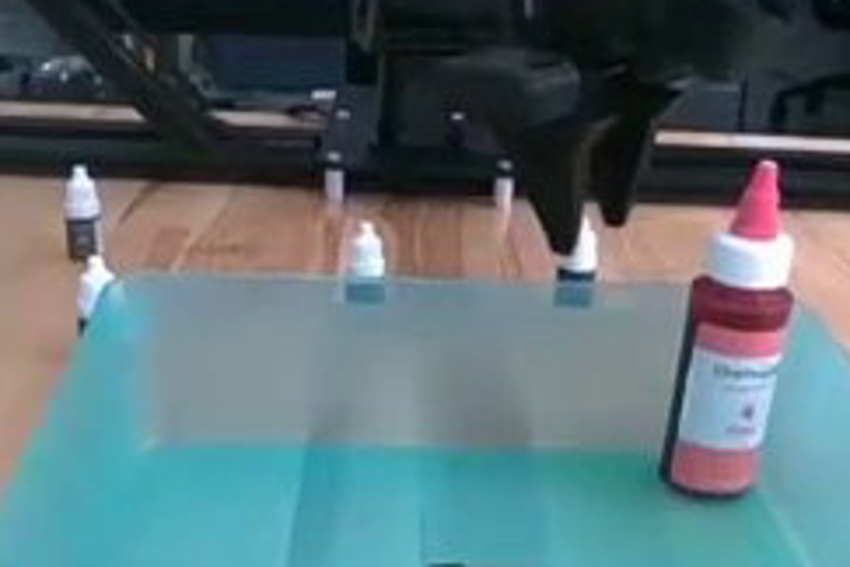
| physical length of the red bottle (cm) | 12 |
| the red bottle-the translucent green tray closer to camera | red bottle |
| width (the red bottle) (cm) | 3 |
